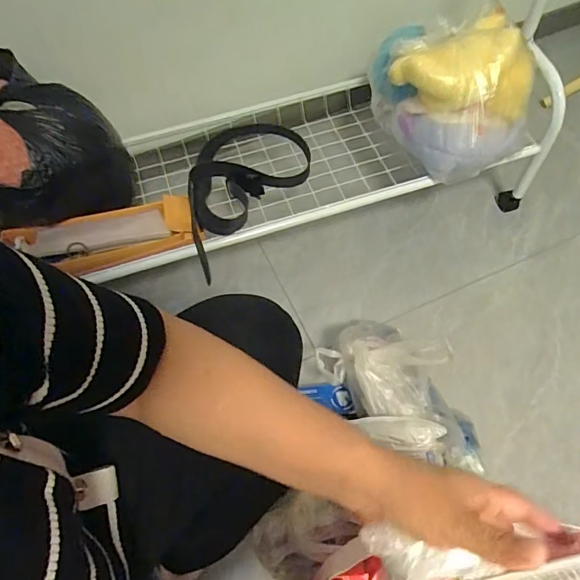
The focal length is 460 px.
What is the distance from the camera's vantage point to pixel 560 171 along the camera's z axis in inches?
41.40

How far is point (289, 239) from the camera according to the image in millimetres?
1012

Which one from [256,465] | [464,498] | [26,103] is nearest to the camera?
[464,498]

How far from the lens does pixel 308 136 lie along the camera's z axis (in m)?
0.944

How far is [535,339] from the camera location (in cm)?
83.2

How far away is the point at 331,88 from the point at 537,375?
0.683 meters

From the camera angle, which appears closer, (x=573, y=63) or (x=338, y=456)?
(x=338, y=456)

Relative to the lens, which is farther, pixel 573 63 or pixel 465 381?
pixel 573 63

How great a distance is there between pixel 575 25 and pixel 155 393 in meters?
1.554

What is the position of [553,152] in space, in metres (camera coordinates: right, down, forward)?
(0.617, -0.321, 1.058)

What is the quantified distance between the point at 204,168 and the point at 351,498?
689 millimetres

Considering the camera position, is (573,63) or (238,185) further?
(573,63)

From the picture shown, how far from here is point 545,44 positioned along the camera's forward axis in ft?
4.393

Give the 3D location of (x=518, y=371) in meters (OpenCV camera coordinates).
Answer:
(0.408, 0.145, 0.806)

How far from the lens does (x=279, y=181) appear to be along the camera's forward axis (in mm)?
853

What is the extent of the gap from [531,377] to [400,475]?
61.7 centimetres

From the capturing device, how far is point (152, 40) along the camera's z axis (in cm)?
69.6

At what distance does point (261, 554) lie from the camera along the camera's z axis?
62.4cm

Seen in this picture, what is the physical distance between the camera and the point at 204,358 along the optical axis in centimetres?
36.2

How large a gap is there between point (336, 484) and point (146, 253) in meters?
0.552

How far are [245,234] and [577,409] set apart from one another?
64.7 centimetres

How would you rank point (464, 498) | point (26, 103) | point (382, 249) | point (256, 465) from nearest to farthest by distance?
point (464, 498) < point (256, 465) < point (26, 103) < point (382, 249)

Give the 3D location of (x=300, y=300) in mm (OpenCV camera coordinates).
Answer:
(24, 25, 1035)
